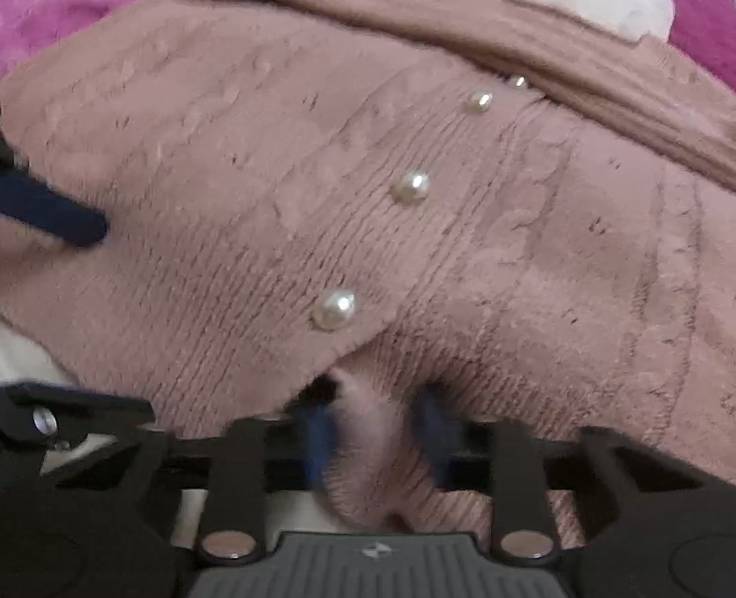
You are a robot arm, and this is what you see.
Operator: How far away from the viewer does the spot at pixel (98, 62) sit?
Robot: 22.3 centimeters.
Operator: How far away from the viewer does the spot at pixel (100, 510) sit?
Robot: 5.9 centimeters.
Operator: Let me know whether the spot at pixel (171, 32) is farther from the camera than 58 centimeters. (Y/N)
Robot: N.
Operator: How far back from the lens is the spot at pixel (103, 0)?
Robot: 28.5 centimeters.
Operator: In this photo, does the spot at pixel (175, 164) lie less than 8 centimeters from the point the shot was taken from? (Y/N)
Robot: N.
